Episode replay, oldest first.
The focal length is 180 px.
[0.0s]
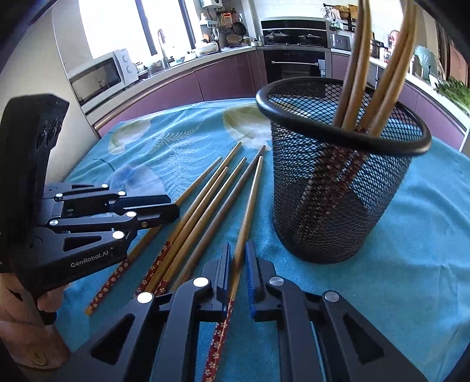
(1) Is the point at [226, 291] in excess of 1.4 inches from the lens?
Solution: yes
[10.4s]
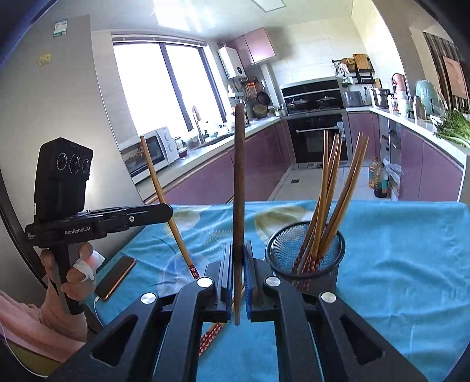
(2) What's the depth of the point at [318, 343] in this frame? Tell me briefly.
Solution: Around 2.0 inches.
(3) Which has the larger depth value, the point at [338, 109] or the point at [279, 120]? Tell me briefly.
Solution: Probably the point at [279, 120].
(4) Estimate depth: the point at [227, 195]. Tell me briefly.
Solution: Close to 48.7 inches.
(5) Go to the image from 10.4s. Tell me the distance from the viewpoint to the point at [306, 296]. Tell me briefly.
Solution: The point at [306, 296] sits about 2.8 inches away.
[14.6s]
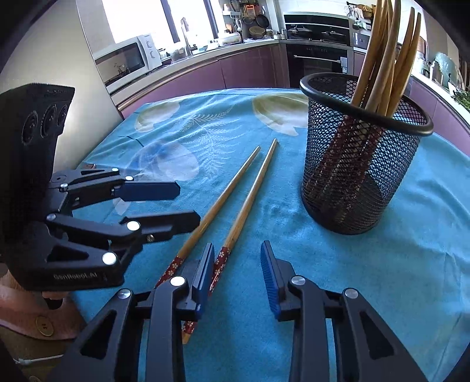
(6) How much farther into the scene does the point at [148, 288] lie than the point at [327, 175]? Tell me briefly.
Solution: Close to 0.8 inches.
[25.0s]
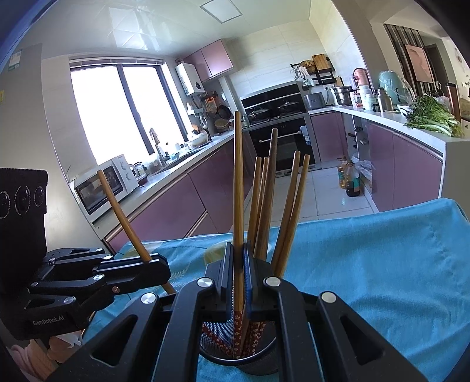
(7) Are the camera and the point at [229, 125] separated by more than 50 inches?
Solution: yes
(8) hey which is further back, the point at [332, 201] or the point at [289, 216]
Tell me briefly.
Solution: The point at [332, 201] is more distant.
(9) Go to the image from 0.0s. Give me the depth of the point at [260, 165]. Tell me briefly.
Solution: 7.1 inches.
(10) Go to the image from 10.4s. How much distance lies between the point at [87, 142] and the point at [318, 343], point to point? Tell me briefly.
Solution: Straight line: 27.6 inches.
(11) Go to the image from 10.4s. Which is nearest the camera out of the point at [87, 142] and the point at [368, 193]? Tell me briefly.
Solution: The point at [87, 142] is closer.
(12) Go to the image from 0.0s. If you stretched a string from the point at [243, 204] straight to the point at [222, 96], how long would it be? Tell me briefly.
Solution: Around 54.4 inches.
